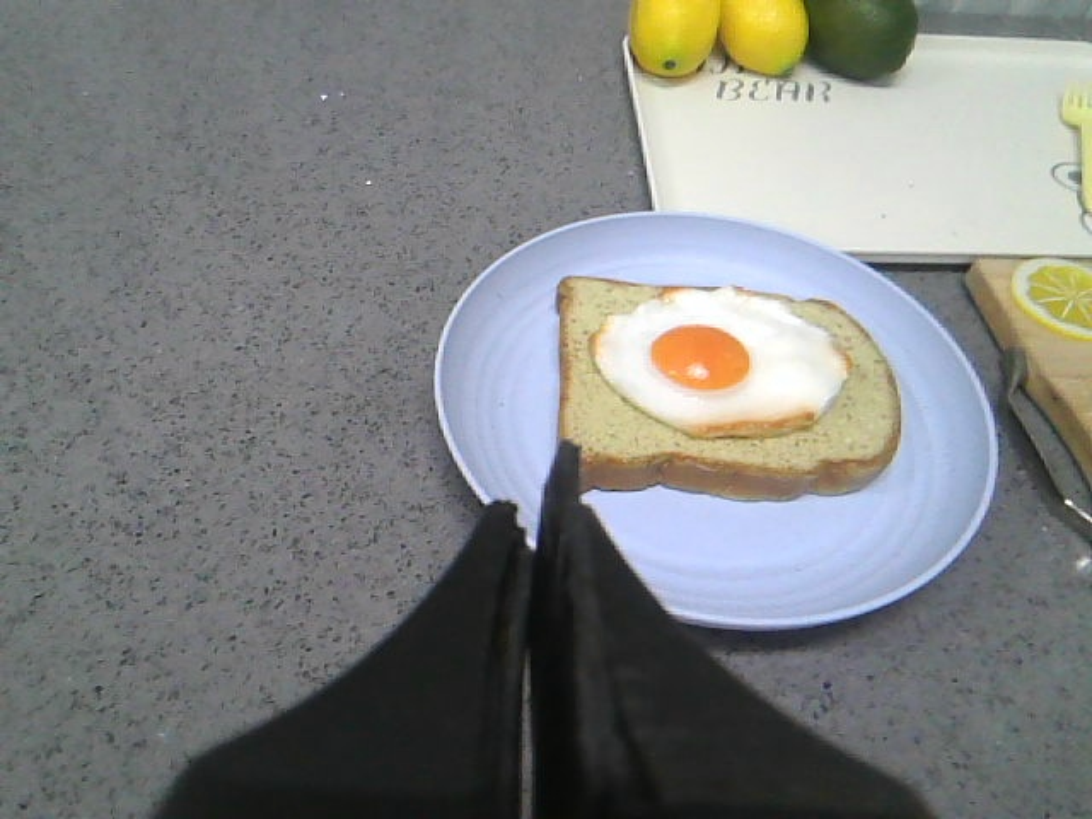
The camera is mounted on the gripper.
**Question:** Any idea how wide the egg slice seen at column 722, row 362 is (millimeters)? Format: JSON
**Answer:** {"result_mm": 106}

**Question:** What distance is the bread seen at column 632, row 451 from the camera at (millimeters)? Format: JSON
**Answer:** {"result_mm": 326}

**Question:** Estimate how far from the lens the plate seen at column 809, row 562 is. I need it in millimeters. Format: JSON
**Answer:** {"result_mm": 319}

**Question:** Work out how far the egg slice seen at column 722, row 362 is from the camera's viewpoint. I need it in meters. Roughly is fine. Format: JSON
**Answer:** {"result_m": 0.34}

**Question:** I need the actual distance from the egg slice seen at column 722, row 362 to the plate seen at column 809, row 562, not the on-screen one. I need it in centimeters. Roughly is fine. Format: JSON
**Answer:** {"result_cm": 8}

